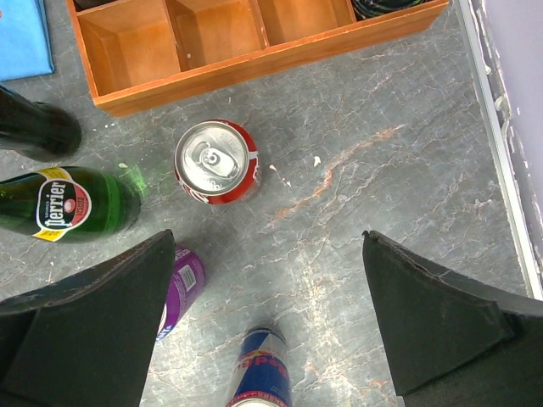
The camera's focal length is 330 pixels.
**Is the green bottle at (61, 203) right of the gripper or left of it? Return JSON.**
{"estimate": "left"}

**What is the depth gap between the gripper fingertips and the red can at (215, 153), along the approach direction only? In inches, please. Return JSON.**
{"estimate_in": 3.8}

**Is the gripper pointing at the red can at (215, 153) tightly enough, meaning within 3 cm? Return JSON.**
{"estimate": false}

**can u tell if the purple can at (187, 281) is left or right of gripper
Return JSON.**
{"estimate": "left"}

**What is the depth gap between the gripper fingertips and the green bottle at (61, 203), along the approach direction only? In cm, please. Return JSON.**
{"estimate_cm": 6.5}

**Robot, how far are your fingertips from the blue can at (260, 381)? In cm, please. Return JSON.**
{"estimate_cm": 14.1}

